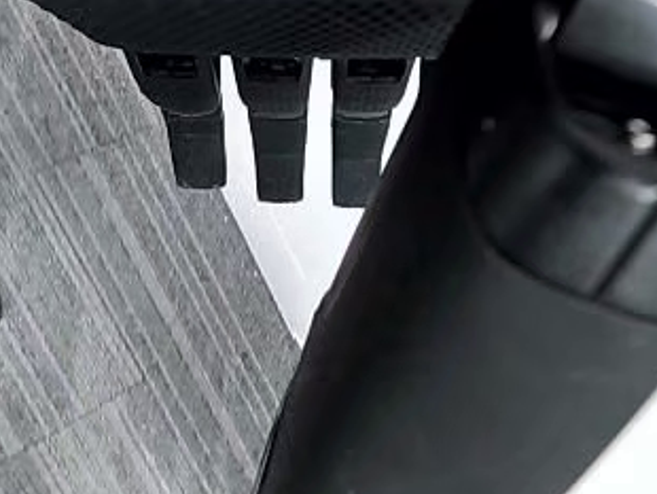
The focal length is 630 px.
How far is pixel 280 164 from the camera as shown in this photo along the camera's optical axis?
0.562 feet

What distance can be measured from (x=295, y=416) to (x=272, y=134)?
10.8 cm

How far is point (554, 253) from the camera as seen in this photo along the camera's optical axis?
0.140ft

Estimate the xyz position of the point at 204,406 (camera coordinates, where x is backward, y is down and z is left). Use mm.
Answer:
(-618, 154, 120)

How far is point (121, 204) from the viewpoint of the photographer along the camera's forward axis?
59.7 cm

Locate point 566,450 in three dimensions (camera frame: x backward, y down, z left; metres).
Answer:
(-0.056, 0.018, -0.021)

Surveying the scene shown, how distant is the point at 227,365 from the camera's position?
63.2 centimetres

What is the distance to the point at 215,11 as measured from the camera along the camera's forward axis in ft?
0.232

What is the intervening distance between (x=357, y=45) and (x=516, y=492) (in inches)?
2.11

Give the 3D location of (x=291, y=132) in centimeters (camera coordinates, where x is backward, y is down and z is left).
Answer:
(-15.7, -2.9, 0.9)

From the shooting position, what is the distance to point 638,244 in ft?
0.140

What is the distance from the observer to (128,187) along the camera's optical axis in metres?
0.602

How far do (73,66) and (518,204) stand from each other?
62.0 centimetres

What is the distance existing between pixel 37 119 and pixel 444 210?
23.66 inches

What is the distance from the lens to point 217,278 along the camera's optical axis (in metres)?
0.634

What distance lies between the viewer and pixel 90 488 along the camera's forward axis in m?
0.567

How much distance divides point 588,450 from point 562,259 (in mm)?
23

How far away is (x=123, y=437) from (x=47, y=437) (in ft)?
0.212
